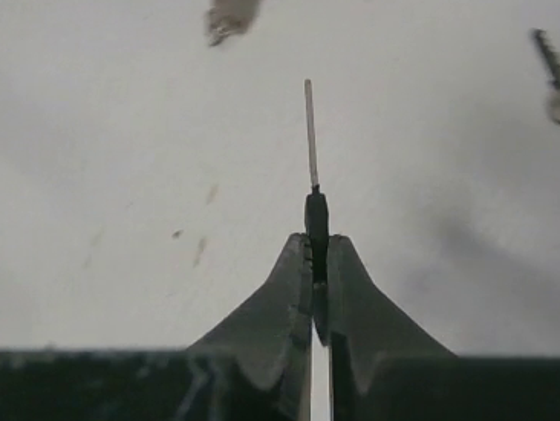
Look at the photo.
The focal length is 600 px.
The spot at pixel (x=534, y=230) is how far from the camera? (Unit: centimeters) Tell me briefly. About 22.8 centimeters from the camera.
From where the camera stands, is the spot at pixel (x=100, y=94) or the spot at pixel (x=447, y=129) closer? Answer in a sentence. The spot at pixel (x=447, y=129) is closer.
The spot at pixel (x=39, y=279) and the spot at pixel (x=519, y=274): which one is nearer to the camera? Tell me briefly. Going with the spot at pixel (x=519, y=274).
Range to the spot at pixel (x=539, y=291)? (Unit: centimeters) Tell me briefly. About 22.5 centimeters.
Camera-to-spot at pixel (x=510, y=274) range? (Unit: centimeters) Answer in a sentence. Its depth is about 23.1 centimeters.
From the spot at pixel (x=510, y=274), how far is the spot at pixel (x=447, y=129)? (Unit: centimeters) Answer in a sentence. That's roughly 6.5 centimeters.
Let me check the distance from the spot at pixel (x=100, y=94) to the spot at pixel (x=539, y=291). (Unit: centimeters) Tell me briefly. About 25.0 centimeters.
